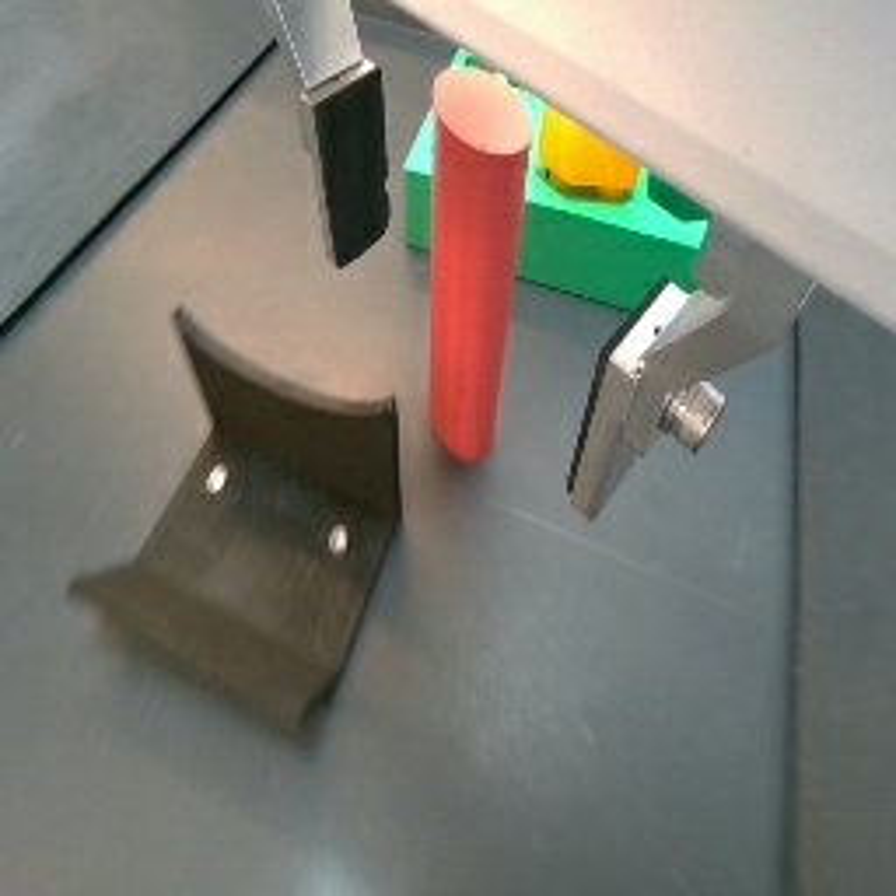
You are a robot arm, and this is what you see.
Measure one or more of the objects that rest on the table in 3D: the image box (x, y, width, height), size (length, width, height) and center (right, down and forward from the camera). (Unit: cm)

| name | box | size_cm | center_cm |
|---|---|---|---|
| black metal bracket | [70, 312, 332, 416] | [11.8, 10.4, 6.3] | [-9.8, 3.1, 26.2] |

